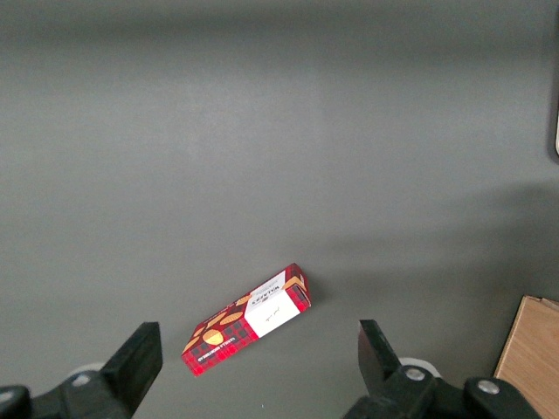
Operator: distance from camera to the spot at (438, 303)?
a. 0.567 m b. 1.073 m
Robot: a
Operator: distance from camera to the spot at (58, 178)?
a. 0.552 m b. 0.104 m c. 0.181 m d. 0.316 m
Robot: a
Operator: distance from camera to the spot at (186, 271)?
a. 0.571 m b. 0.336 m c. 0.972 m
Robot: a
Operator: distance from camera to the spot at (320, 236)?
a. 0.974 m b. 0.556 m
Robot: b
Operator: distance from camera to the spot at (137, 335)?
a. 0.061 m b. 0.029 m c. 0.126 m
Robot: c
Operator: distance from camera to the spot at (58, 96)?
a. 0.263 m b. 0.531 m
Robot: b
